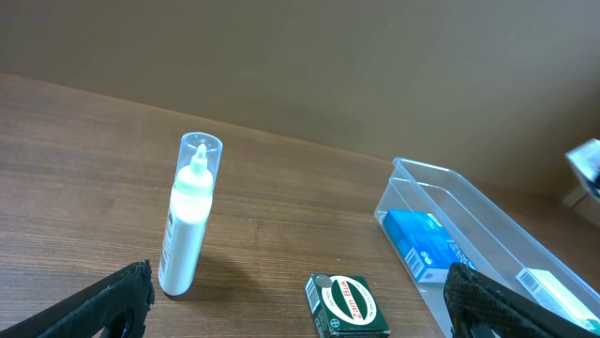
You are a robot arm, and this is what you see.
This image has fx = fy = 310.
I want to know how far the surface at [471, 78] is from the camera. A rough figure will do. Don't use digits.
sixty-three centimetres
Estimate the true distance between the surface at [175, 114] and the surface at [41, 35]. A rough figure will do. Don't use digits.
twenty-two centimetres
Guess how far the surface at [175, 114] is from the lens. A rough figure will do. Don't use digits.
fifty-six centimetres
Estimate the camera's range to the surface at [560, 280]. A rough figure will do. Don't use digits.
thirty-three centimetres
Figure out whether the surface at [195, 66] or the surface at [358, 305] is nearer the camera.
the surface at [358, 305]
